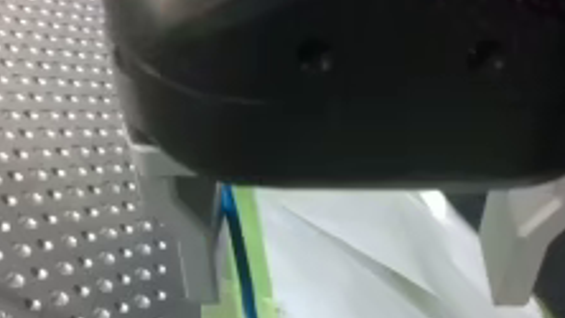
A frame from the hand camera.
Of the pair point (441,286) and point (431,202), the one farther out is point (431,202).
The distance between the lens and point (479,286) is 73.0 centimeters.
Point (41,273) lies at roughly 34.0 centimeters from the camera.
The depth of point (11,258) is 33.4 centimeters.
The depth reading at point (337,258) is 54.3 centimeters.
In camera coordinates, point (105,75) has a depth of 52.3 centimeters.
